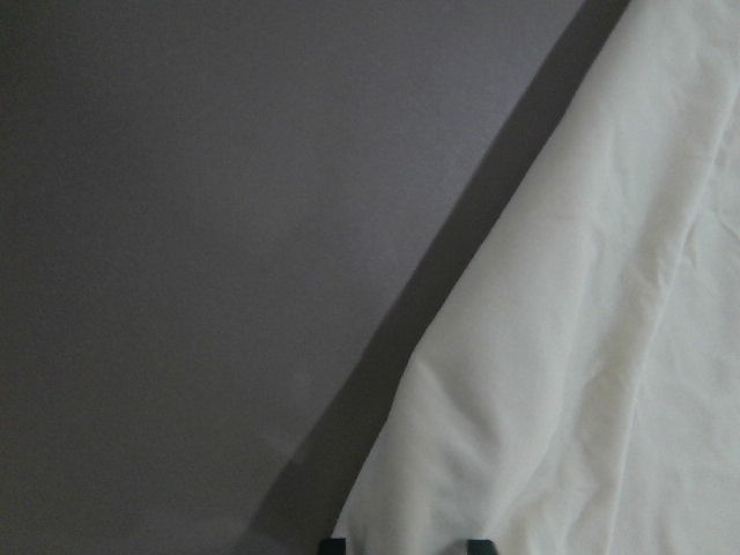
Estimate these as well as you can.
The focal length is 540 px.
closest between the spot at pixel (x=266, y=488) and the spot at pixel (x=72, y=217): the spot at pixel (x=72, y=217)
the spot at pixel (x=266, y=488) → the spot at pixel (x=116, y=498) length: 4 cm
the spot at pixel (x=272, y=115) camera range: 15 cm
the spot at pixel (x=341, y=256) distance to camera: 16 cm
camera-to-spot at pixel (x=369, y=326) distance: 17 cm
